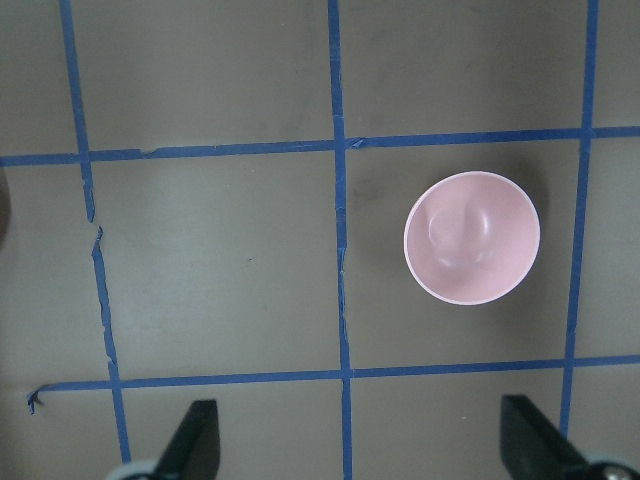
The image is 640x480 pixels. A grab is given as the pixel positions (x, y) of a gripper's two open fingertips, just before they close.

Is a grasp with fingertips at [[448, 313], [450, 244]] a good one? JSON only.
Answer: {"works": true}

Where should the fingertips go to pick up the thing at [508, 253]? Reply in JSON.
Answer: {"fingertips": [[472, 216], [504, 168]]}

